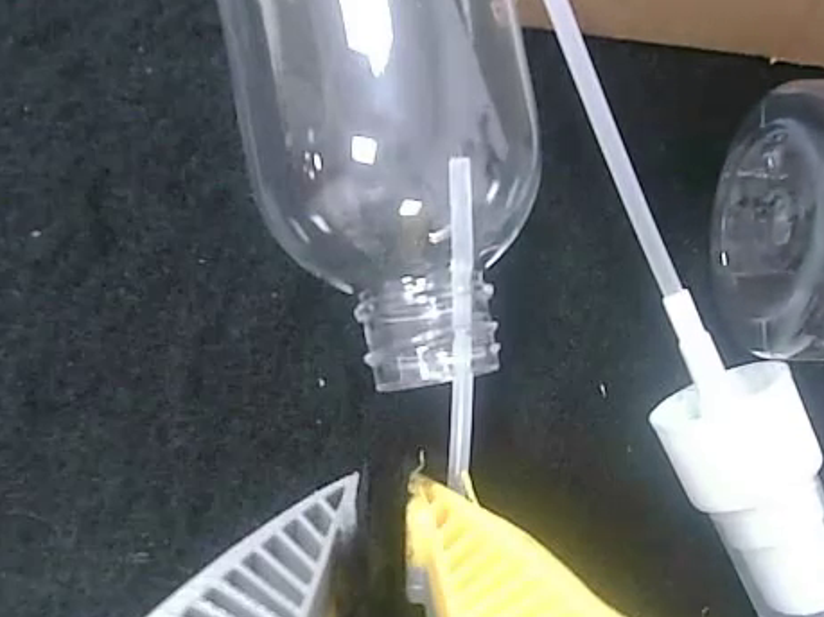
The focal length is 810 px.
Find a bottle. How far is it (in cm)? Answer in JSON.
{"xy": [377, 72], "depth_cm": 10.5}
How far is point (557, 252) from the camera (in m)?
0.152
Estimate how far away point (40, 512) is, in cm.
13.8
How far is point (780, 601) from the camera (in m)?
0.136
